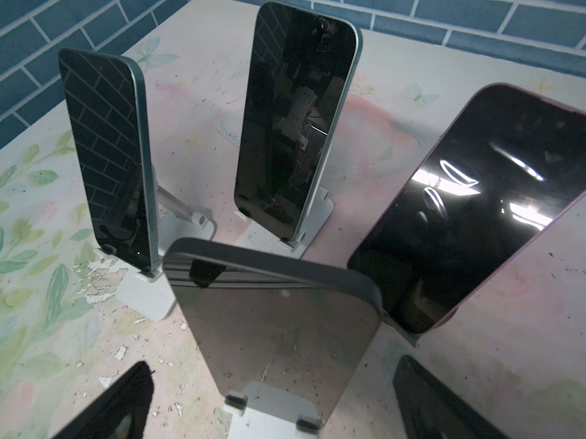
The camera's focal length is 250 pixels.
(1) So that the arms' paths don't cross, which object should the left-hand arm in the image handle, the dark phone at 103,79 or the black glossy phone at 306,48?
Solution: the dark phone
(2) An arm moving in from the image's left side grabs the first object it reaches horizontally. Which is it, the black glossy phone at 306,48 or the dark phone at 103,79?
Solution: the dark phone
